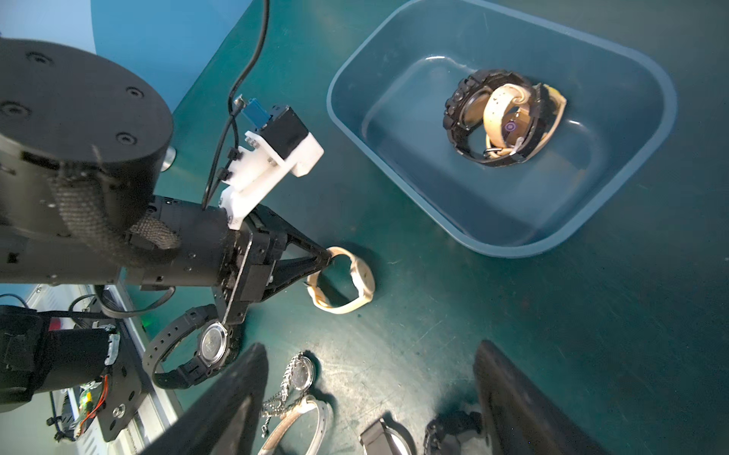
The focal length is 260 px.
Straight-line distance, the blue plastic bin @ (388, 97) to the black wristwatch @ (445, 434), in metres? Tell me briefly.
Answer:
About 0.305 m apart.
